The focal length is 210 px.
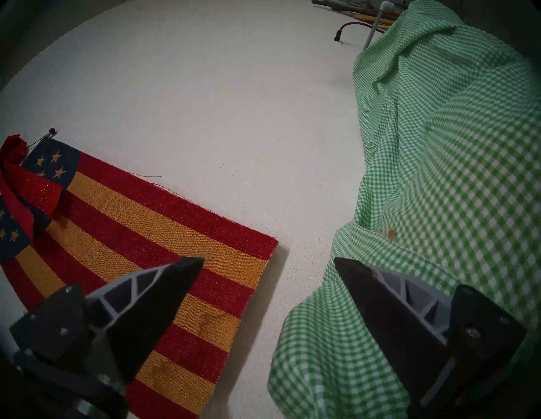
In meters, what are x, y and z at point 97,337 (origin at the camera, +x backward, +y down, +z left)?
(-0.049, 0.038, 0.050)

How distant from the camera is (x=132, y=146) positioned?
0.46 metres

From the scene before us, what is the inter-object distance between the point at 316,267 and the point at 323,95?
561 mm

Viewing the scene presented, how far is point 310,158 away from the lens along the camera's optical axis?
0.50 meters

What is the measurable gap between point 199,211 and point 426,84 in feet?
1.45

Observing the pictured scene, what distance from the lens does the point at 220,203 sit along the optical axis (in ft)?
1.35

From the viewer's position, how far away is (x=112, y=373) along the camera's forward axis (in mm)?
49

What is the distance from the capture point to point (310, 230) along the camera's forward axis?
40.3cm

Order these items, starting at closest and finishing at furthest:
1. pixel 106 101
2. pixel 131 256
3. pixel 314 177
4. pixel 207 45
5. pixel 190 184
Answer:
pixel 131 256 < pixel 190 184 < pixel 314 177 < pixel 106 101 < pixel 207 45

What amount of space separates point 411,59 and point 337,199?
30.2cm

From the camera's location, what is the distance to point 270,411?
0.25m

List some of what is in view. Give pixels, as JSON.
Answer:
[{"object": "cloth", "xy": [438, 174]}]

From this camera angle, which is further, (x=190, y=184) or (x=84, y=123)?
(x=84, y=123)

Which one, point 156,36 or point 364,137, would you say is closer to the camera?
point 364,137

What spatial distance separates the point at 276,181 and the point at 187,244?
0.733ft

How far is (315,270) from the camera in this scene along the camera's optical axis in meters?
0.36

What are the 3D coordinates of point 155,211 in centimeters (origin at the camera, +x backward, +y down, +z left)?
(-37.8, 0.7, 21.6)

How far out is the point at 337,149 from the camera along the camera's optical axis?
20.69 inches
